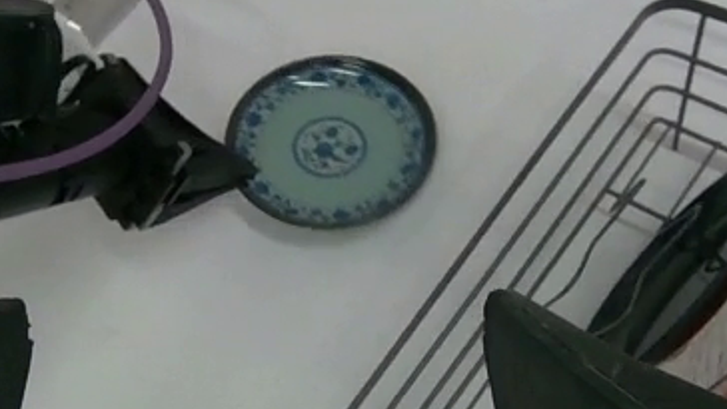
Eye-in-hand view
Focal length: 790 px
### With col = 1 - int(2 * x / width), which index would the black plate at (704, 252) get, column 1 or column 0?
column 0

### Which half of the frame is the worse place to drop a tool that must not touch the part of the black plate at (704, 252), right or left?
right

